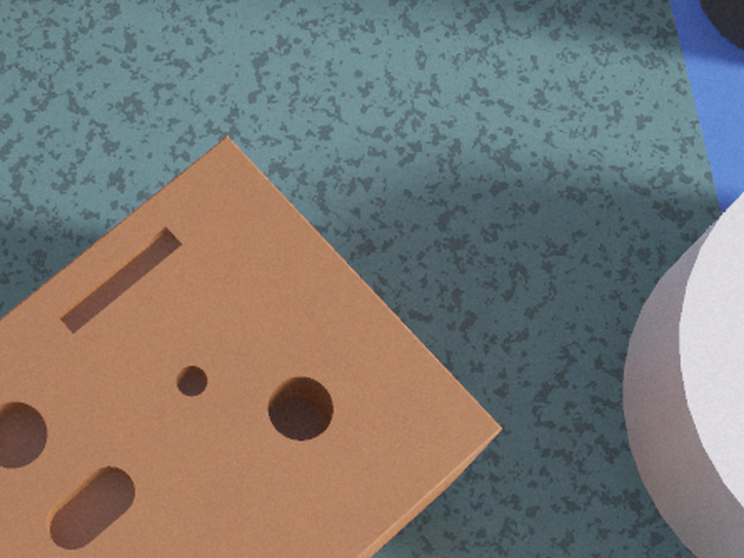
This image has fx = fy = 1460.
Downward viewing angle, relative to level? Approximately 71°.
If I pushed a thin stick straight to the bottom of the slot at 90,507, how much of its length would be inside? Approximately 0.3 inches.
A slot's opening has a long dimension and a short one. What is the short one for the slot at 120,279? Approximately 0.2 inches.
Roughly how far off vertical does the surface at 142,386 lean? Approximately 90°.
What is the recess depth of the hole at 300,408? Approximately 0.8 inches.
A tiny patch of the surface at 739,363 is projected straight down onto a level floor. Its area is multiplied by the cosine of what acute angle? Approximately 0°.
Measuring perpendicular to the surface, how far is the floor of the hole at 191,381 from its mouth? Approximately 0.3 inches.
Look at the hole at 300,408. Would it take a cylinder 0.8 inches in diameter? No.
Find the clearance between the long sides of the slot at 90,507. Approximately 0.4 inches.
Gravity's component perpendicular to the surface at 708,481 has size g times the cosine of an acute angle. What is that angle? Approximately 90°.
